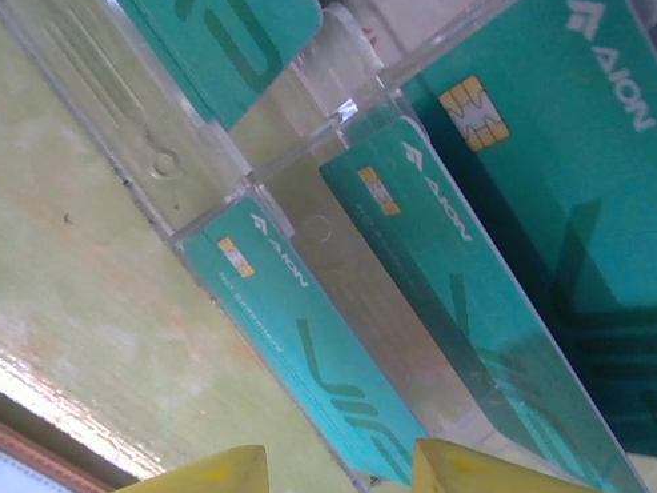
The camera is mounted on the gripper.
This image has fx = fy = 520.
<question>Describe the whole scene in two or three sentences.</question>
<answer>Teal cards marked AION, some with gold chips showing, sit in and around a clear plastic holder. The holder is seen at a slant over a pale, mottled greenish-yellow surface. Two yellow gripper fingertips show at the bottom edge, and there is a bright glare at the lower left.</answer>
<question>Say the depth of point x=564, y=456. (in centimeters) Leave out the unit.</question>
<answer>10.7</answer>
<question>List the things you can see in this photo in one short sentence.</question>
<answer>Several teal AION cards, a clear plastic holder, a pale greenish surface and two yellow gripper fingertips are in view.</answer>
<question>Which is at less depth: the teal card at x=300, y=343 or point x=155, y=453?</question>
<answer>teal card at x=300, y=343</answer>
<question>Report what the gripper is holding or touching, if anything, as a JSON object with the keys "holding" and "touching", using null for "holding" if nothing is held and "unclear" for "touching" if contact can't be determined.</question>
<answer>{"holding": null, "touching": "unclear"}</answer>
